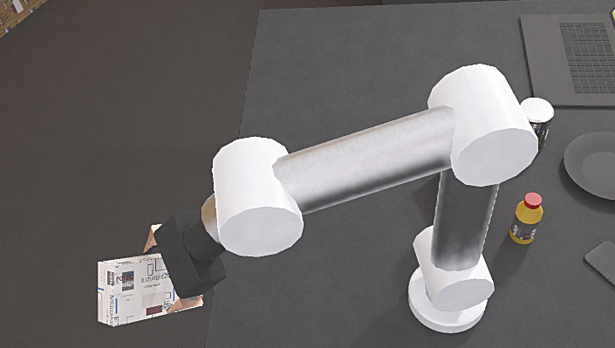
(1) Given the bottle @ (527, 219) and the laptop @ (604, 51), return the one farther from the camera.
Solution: laptop
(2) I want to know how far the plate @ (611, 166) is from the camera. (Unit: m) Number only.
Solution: 1.38
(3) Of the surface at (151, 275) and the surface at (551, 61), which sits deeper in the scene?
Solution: surface at (551, 61)
